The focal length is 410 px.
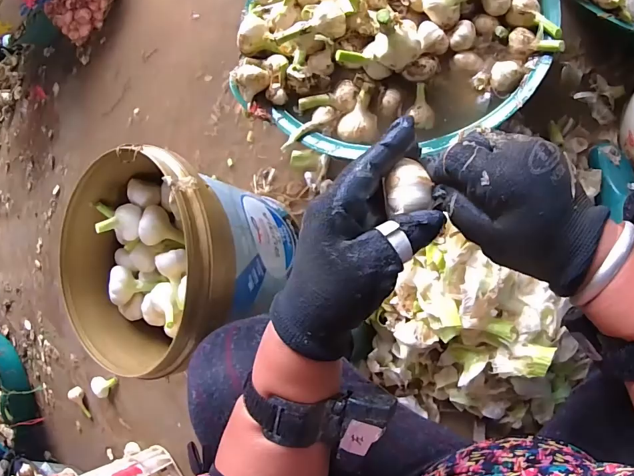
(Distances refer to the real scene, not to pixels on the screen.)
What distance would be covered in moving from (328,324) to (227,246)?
1.022 feet

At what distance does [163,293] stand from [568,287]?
566 mm

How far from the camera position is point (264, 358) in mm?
271

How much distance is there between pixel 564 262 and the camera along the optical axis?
0.638 ft

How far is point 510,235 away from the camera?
212 mm

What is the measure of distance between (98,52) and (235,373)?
1382mm

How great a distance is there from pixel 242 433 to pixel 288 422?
0.152ft

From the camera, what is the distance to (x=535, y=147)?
7.96 inches

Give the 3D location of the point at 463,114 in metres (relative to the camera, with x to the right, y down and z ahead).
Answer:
(0.211, -0.181, 0.555)

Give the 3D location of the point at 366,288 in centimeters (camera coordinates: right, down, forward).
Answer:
(2.8, 3.0, 23.8)

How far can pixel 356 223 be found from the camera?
0.819 ft

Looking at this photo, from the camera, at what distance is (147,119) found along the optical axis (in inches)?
42.12

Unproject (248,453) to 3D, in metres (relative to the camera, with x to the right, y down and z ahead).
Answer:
(-0.058, 0.159, 0.274)

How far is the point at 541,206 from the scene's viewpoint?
194 mm

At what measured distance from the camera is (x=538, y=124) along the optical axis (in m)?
0.636

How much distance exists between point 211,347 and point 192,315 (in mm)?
103

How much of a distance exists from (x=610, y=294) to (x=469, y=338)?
1.310 ft

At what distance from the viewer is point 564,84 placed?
0.619m
